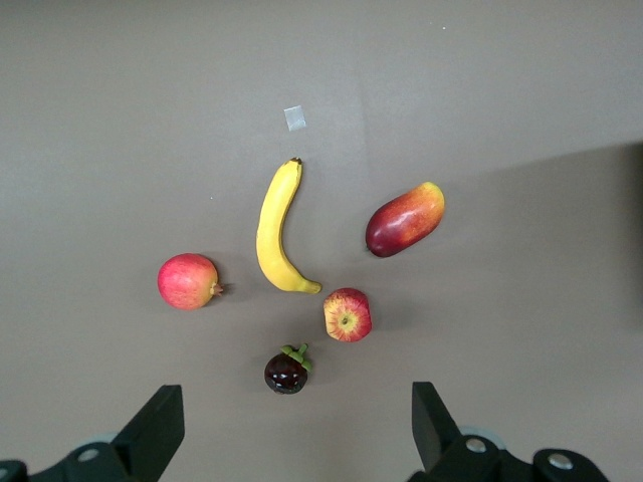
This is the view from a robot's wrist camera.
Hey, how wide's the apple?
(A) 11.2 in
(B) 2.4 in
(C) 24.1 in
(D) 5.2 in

B

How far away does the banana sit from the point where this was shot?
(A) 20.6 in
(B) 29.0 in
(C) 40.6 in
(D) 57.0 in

A

